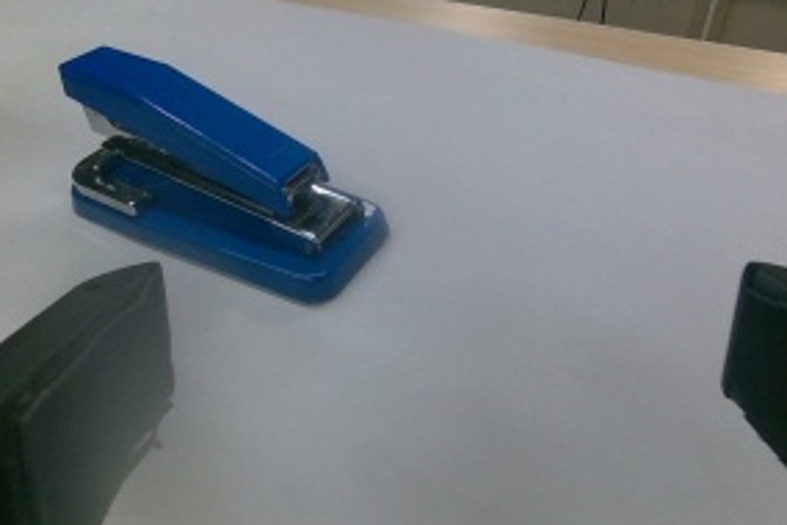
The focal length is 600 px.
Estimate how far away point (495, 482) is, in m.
0.153
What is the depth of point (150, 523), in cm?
15.0
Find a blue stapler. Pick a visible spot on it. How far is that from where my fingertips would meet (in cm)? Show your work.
Where the fingertips would meet: at (438, 280), depth ≈ 11.2 cm
Blue stapler: at (200, 180), depth ≈ 22.2 cm
Forward = object depth - fingertip depth = 22.2 - 11.2 = 11.0 cm
Right of the fingertips ≈ -8.0 cm
Down from the fingertips ≈ -3.0 cm
Distance = √(forward² + right² + down²) = √(11.0² + (-8.0)² + (-3.0)²) = 13.9 cm
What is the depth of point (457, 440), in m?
0.162
